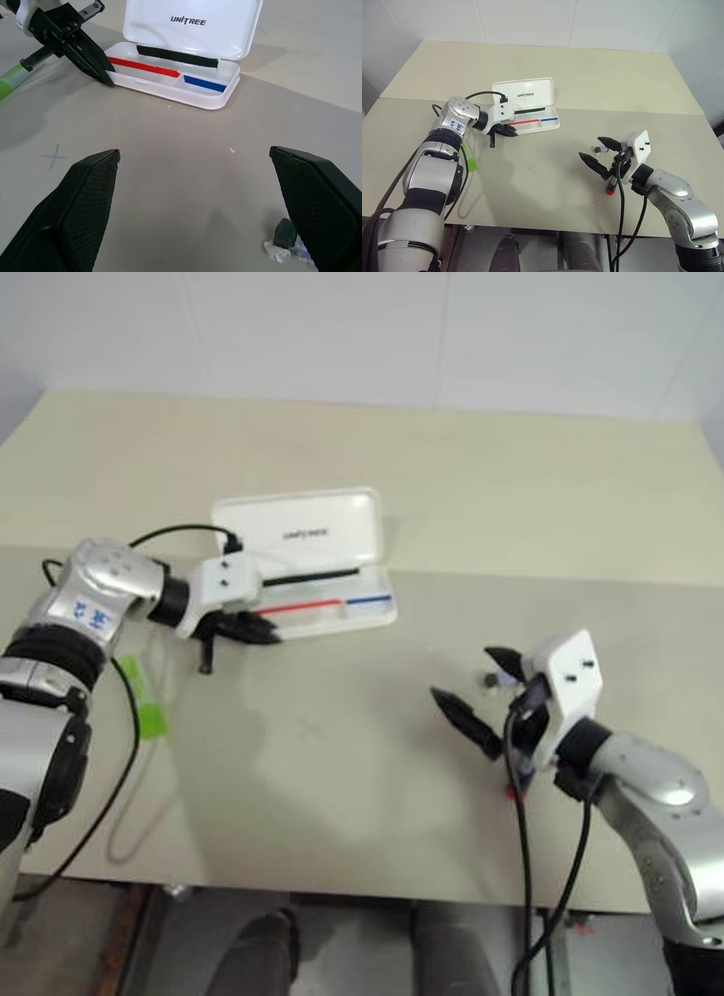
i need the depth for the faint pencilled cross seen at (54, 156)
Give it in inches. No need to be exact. 8
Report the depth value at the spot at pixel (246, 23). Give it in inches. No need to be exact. 10
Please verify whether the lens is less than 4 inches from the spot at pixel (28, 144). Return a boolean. false
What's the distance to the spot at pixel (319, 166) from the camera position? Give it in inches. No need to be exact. 3
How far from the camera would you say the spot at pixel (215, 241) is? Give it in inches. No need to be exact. 6
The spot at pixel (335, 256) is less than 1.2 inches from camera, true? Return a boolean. false
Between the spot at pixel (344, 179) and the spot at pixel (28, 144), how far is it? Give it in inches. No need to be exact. 10
